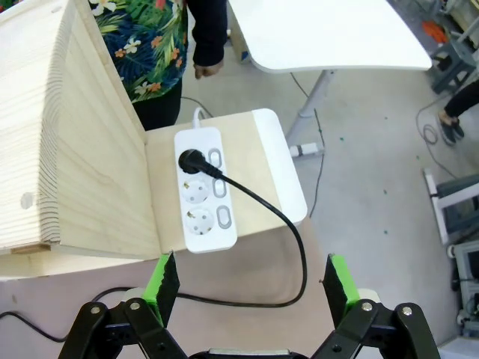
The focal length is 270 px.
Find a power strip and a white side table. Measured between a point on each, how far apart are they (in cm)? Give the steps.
Power strip: at (204, 201), depth ≈ 35.5 cm
White side table: at (328, 34), depth ≈ 62.9 cm
Gap across the image ≈ 52.0 cm
Depth gap = 62.9 - 35.5 = 27.4 cm
Distance = √(gap across the image² + depth gap²) = √(52.0² + 27.4²) = 58.8 cm
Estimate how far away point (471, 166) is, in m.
1.628
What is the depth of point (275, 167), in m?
0.424
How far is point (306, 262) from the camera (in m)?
0.439
